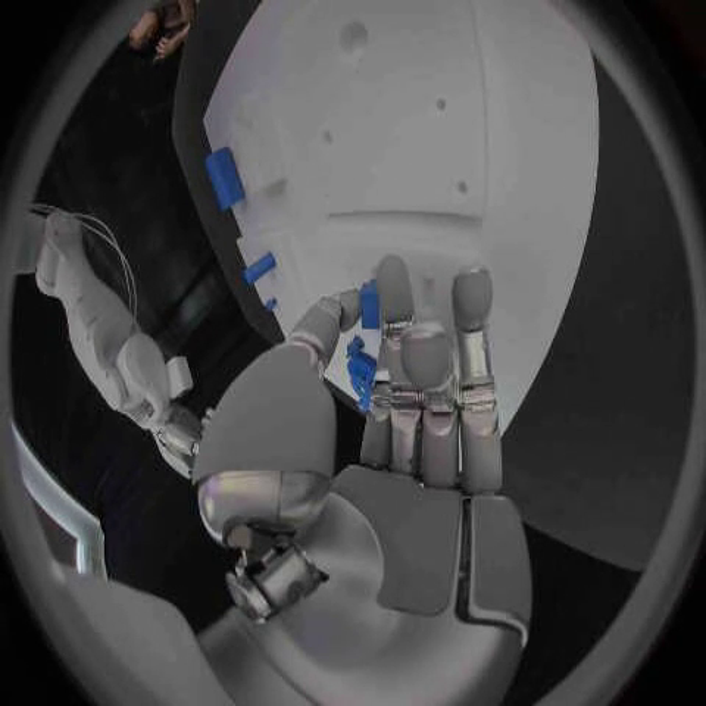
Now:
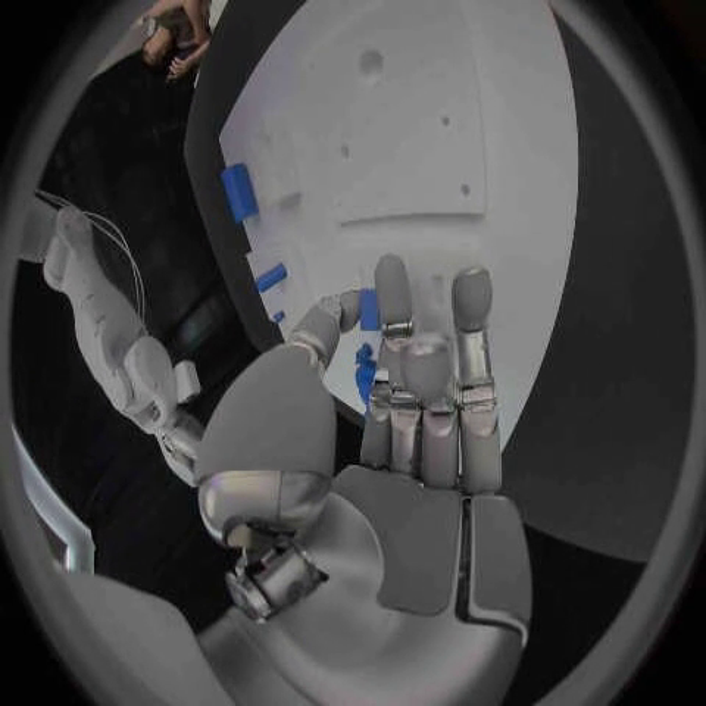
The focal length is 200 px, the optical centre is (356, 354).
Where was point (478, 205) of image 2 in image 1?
[477, 204]
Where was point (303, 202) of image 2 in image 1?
[289, 189]
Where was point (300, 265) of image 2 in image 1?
[289, 254]
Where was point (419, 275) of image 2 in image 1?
[412, 275]
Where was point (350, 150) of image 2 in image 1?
[336, 136]
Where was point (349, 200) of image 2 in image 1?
[336, 191]
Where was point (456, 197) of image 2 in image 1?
[452, 195]
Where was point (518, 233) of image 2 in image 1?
[522, 239]
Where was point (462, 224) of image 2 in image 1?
[459, 223]
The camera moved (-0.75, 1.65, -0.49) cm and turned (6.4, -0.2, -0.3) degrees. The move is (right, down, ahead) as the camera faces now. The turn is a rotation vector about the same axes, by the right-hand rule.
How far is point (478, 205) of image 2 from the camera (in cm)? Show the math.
Match in image 1: (477, 204)
Lens distortion: too large to triangulate
Depth by eye ≈ 8.2 cm
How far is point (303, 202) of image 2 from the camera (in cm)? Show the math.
Match in image 1: (289, 189)
Lens distortion: too large to triangulate
Depth by eye ≈ 16.6 cm
